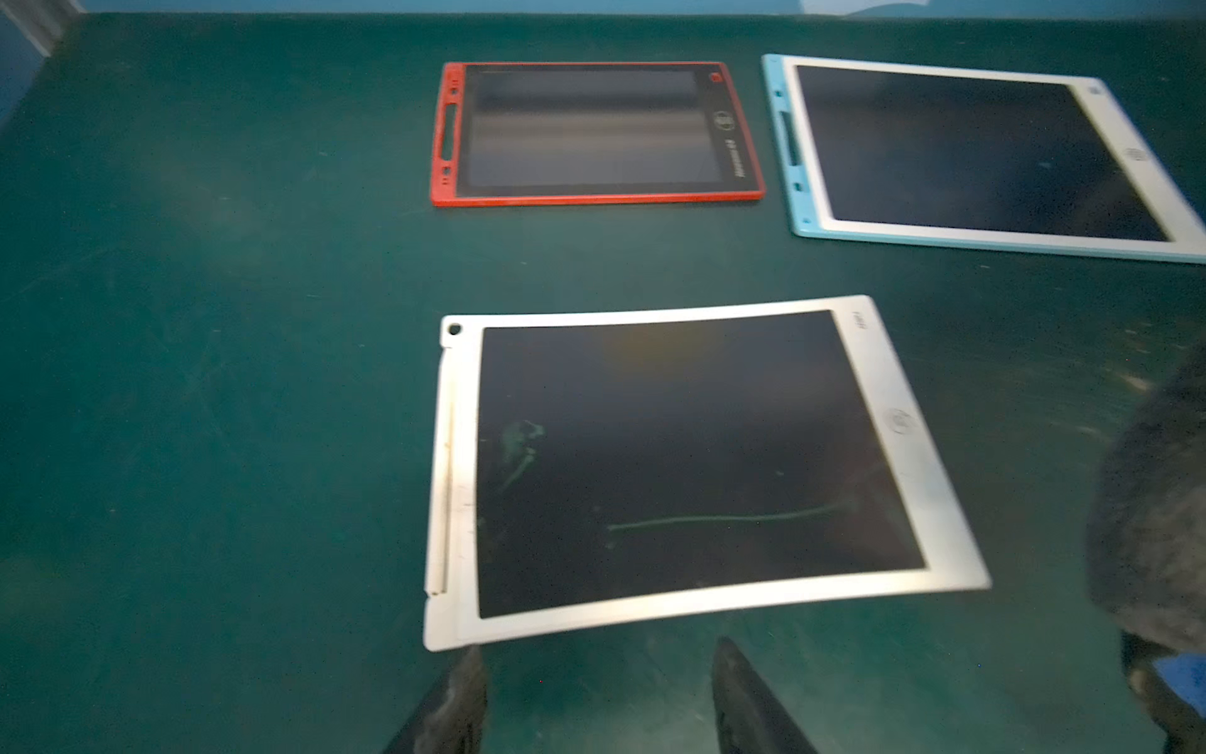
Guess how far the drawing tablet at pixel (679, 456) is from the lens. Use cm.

20.9 centimetres

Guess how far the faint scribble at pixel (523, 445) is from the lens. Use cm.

20.8 centimetres

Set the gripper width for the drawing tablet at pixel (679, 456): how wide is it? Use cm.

14.7 centimetres

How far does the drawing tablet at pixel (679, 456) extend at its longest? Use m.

0.254 metres

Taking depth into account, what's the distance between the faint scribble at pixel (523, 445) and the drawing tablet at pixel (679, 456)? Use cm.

7.7 centimetres

